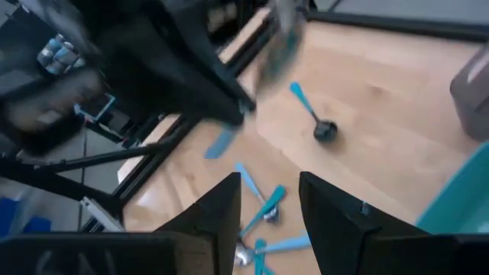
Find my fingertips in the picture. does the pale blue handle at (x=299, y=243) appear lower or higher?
lower

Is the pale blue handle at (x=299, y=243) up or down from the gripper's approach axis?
down

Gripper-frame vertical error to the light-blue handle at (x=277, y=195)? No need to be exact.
down: 18cm

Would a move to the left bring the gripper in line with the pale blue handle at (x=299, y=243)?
no

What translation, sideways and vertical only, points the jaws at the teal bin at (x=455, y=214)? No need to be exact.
right: 21cm / down: 11cm

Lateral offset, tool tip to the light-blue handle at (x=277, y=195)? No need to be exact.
right: 4cm

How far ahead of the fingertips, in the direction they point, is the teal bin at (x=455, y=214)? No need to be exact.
about 11cm

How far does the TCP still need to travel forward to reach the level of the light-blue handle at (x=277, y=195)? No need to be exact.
about 26cm

